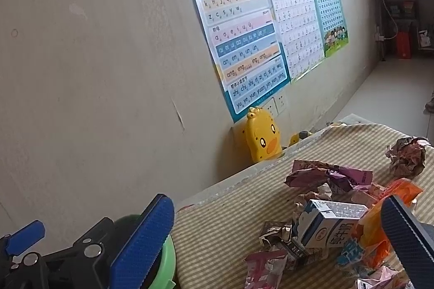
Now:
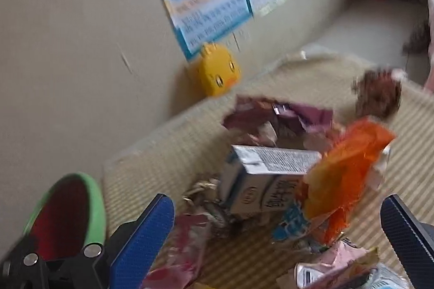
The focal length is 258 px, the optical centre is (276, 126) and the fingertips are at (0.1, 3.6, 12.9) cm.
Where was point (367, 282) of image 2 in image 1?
out of view
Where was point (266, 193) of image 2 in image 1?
[331, 233]
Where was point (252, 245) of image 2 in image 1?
[313, 275]
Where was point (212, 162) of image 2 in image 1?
[274, 212]
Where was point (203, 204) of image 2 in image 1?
[275, 244]
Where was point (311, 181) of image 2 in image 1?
[365, 223]
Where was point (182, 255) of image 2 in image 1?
[259, 282]
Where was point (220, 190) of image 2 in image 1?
[295, 232]
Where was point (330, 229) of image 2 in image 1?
[377, 256]
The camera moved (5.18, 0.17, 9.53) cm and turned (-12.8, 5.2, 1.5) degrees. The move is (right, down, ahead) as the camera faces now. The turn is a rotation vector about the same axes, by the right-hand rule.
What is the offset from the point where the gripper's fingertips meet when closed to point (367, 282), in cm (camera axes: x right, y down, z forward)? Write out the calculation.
Same point in image 1: out of view, so can't triangulate
Depth ≈ 17.3 cm
Right of the camera ≈ 7.4 cm
Down from the camera ≈ 12.7 cm
From the fingertips = (right, down, depth) - fingertips = (7.4, 12.7, 17.3) - (0.1, 3.6, 12.9) = (7.3, 9.1, 4.4) cm
If I closed now, would that point be between the fingertips? no
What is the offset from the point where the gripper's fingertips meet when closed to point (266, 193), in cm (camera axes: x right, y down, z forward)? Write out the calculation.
Same point in image 1: (331, 233)
Lens distortion: too large to triangulate
Depth ≈ 22.6 cm
Right of the camera ≈ -1.0 cm
Down from the camera ≈ 6.0 cm
From the fingertips = (right, down, depth) - fingertips = (-1.0, 6.0, 22.6) - (0.1, 3.6, 12.9) = (-1.1, 2.4, 9.7) cm
If I closed now, would that point be between the fingertips? no
